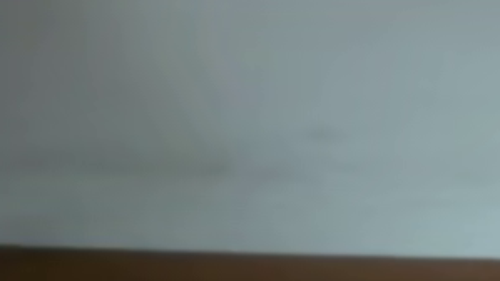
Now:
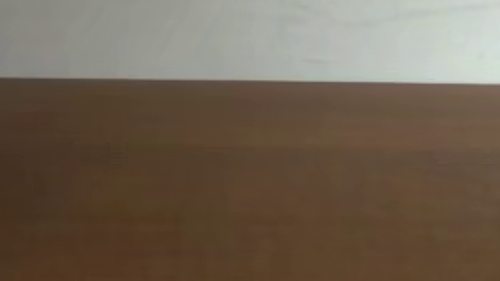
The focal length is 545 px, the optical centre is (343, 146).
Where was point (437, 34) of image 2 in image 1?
[440, 221]
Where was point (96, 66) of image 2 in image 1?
[115, 240]
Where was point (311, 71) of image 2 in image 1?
[319, 248]
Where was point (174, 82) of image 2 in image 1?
[189, 256]
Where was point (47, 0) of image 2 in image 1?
[69, 189]
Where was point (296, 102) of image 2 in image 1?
out of view
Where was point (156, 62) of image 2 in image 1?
[172, 239]
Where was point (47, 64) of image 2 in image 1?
[69, 238]
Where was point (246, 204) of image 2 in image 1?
out of view
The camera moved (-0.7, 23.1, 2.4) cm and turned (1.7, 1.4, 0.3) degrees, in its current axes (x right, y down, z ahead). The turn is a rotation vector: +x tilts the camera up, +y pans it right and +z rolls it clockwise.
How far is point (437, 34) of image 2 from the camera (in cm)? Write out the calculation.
Match in image 1: (440, 221)
Lens distortion: small
Corrected for the turn = (440, 221) rotated by (-1.7, -1.4, -0.3) degrees = (427, 237)
Parallax in y = 237 - 34 = 203 px
Pixels from centre = 237 - 146 = 91 px
Depth = (focal length * move down - pixels from centre * move ahead) / parallax = (545 * 23.1 - 91 * 2.4) / 203 = (12589.5 - 218.4) / 203 = 12371.1 / 203 = 60.9 cm
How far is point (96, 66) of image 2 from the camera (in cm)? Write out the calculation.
Match in image 1: (115, 240)
Lens distortion: small
Corrected for the turn = (115, 240) rotated by (-1.7, -1.4, -0.3) degrees = (98, 259)
Parallax in y = 259 - 66 = 193 px
Pixels from centre = 259 - 146 = 113 px
Depth = (focal length * move down - pixels from centre * move ahead) / parallax = (545 * 23.1 - 113 * 2.4) / 193 = (12589.5 - 271.2) / 193 = 12318.3 / 193 = 63.8 cm
